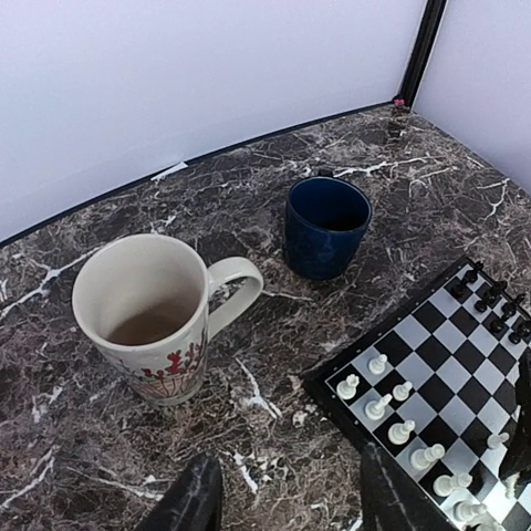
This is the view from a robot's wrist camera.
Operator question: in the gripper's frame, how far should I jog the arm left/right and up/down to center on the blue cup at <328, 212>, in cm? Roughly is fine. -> 5 right, 3 down
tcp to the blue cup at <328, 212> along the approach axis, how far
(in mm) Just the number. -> 367
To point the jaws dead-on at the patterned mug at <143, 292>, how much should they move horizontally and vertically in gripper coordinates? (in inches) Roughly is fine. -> 5 left, 2 down
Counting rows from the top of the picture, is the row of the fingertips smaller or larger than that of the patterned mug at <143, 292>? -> larger
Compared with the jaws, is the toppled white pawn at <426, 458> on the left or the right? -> right
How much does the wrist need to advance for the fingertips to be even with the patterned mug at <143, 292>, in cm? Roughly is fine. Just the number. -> 20
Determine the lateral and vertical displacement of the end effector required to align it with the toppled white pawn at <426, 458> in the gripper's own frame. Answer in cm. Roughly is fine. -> 12 right, 17 down
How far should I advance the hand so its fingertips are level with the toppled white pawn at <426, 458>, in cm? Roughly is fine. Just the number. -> 12
